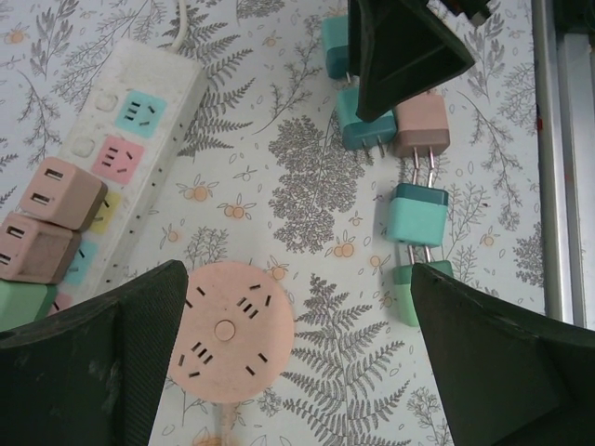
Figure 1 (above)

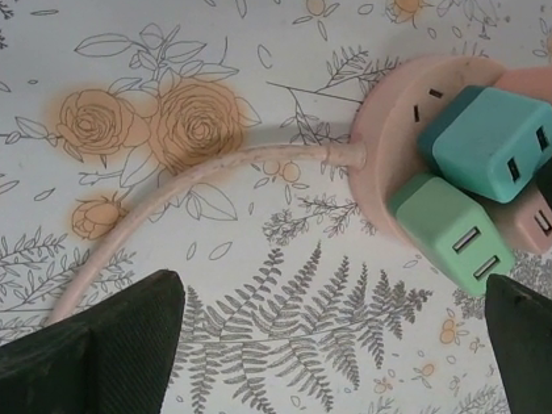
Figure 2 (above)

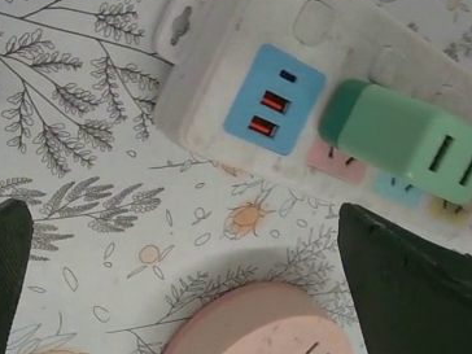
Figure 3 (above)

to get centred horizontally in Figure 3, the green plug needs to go left.
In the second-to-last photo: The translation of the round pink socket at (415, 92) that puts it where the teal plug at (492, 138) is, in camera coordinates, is 2.7 cm to the right, 2.6 cm down and 2.8 cm back.
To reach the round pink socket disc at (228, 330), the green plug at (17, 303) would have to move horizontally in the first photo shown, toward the right.
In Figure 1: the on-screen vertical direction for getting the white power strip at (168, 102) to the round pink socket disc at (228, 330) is down
